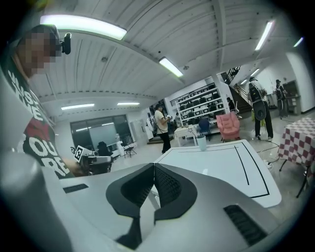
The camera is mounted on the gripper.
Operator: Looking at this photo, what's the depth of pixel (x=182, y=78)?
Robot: 3.073 m
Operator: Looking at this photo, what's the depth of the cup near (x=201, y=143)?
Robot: 0.572 m
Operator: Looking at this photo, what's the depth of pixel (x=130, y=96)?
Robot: 3.213 m
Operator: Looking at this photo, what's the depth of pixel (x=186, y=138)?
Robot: 3.443 m
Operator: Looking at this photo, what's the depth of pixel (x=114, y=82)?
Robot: 2.124 m
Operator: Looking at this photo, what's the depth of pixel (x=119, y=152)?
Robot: 3.916 m
